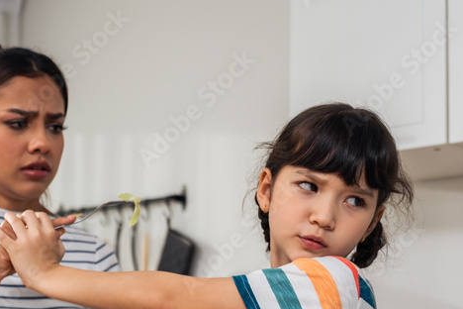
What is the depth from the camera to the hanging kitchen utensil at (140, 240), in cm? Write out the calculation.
Edges: (142, 203), (142, 269)
Actual span parallel to the image plane ≈ 25.4 cm
Span in pixels = 269 - 203 = 66 px
Focal length ≈ 780 px
Depth = focal length * actual span / span in pixels = 780 * 25.4 / 66 = 300.2 cm
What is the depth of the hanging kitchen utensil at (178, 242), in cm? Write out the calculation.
Edges: (167, 211), (158, 270)
Actual span parallel to the image plane ≈ 21.4 cm
Span in pixels = sqrt((167 - 158)^2 + (270 - 211)^2) = 60 px
Depth = focal length * actual span / span in pixels = 780 * 21.4 / 60 = 278.2 cm
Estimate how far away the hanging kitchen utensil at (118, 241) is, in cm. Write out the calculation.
Edges: (122, 210), (118, 265)
Actual span parallel to the image plane ≈ 21.5 cm
Span in pixels = sqrt((122 - 118)^2 + (265 - 210)^2) = 55 px
Depth = focal length * actual span / span in pixels = 780 * 21.5 / 55 = 304.9 cm
